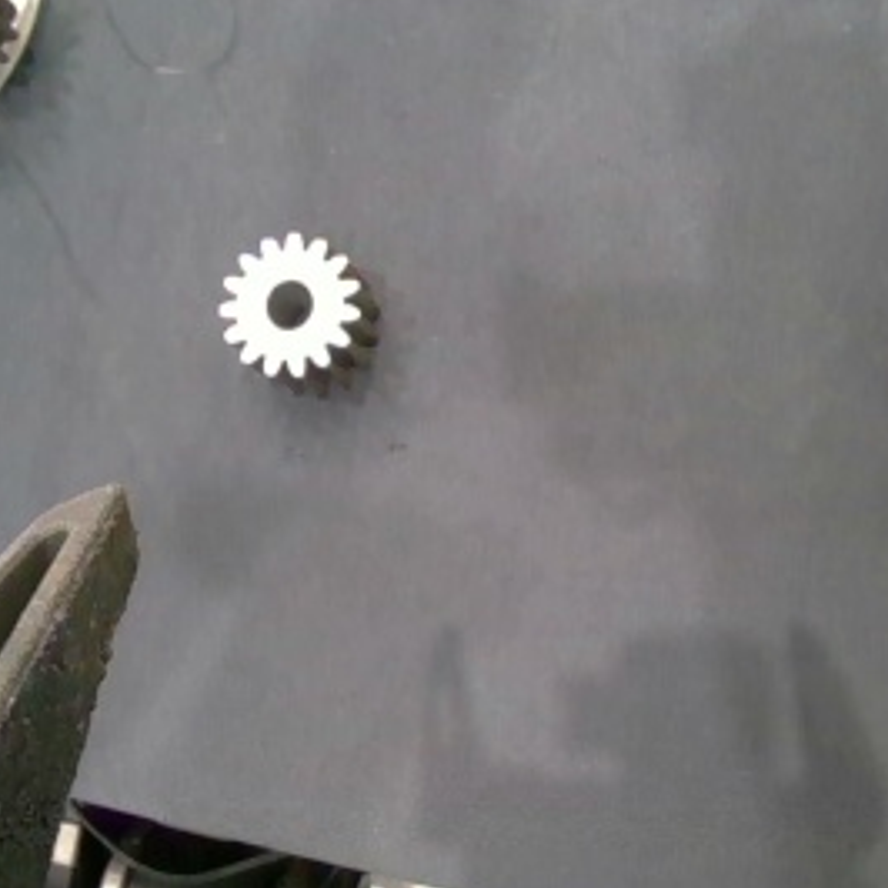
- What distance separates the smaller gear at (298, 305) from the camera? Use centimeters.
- 32.0 cm.
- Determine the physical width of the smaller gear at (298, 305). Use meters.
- 0.043 m.
